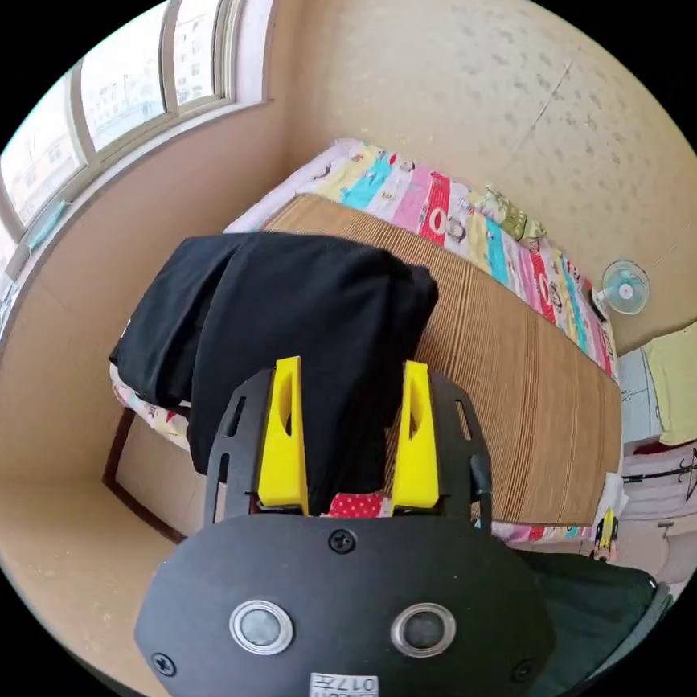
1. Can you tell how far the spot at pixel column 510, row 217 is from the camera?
I'd estimate 102.2 centimetres.
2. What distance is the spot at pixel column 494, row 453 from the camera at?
Maybe 52.1 centimetres.
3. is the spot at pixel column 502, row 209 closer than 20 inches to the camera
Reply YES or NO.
NO
